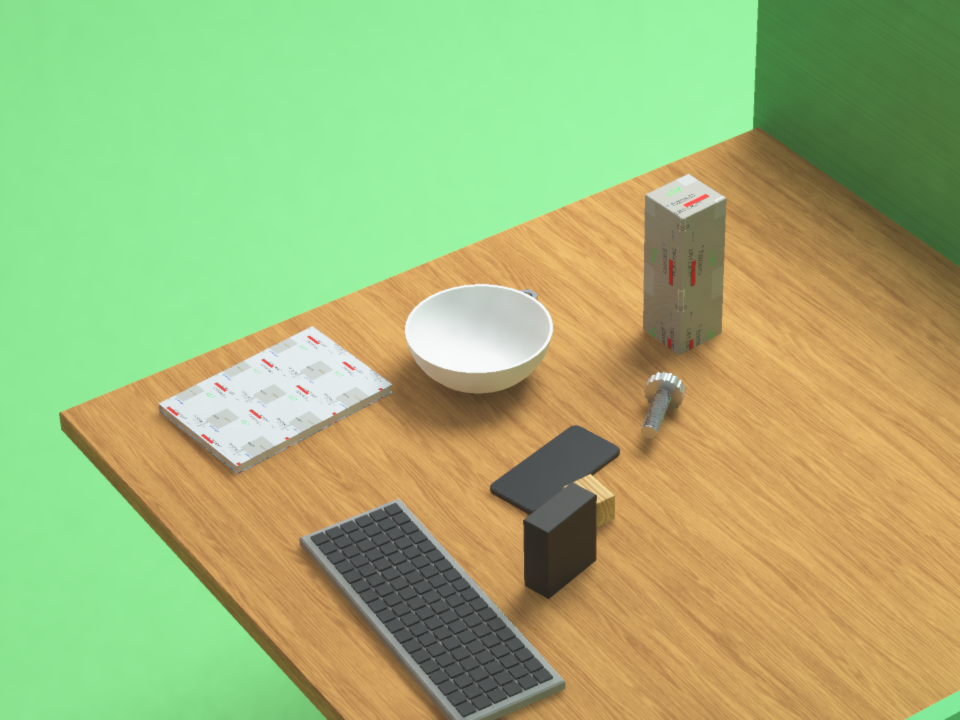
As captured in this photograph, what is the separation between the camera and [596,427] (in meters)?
3.410

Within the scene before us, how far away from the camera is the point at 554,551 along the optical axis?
313.8 cm

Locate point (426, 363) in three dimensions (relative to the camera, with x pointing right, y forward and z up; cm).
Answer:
(-6.4, 341.7, -0.4)

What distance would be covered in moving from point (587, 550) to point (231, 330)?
5.067ft

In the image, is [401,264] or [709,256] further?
[401,264]

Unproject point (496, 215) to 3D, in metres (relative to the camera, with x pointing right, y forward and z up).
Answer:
(0.028, 4.868, 0.245)

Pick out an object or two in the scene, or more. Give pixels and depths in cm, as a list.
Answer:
- phone (554, 468): 333.8 cm
- book (275, 399): 344.6 cm

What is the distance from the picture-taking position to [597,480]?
3277mm

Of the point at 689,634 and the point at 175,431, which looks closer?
the point at 689,634

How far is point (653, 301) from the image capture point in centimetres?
351.6

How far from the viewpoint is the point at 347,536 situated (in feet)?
10.634

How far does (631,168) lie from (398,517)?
1822 millimetres

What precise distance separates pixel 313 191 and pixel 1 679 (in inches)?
49.54

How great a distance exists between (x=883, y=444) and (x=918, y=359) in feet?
0.571

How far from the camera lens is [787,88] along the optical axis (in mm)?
3832

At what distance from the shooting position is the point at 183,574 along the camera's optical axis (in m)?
4.156

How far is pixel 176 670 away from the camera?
157.34 inches

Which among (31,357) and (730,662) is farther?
(31,357)
